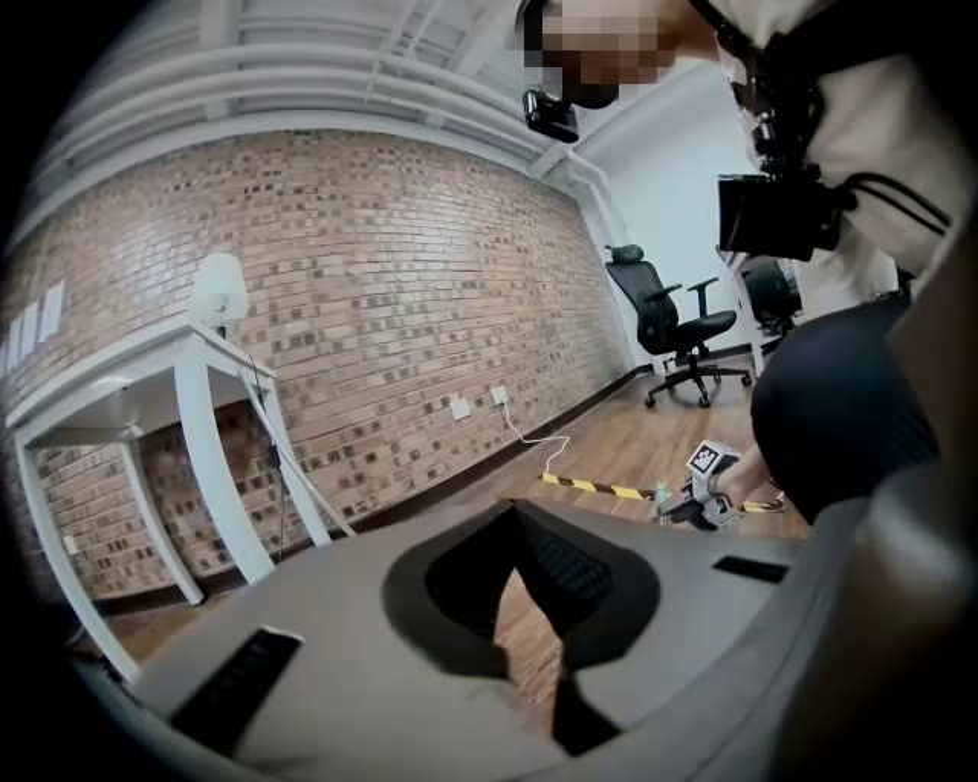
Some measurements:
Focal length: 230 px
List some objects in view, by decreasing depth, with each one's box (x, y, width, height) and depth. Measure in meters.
1. black office chair: [605, 244, 147, 164]; 1.167 m
2. white wall socket: [449, 399, 22, 23]; 1.123 m

